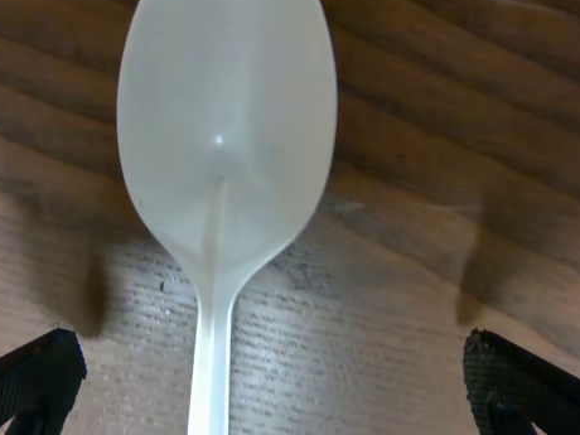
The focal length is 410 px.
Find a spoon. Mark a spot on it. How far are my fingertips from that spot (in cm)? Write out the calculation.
Where the fingertips would meet: pixel (263, 353), depth: about 9.5 cm
Spoon: pixel (227, 111), depth: about 7.5 cm
Forward = object depth - fingertip depth = 7.5 - 9.5 = -2.0 cm
Right of the fingertips: about -0.6 cm
Down from the fingertips: about -5.2 cm
Distance = sqrt(forward^2 + right^2 + down^2) = sqrt((-2.0)^2 + (-0.6)^2 + (-5.2)^2) = 5.6 cm
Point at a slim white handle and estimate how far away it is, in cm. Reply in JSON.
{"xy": [212, 336], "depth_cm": 9.8}
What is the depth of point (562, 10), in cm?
7.4
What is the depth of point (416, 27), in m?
0.075
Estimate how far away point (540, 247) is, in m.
0.095
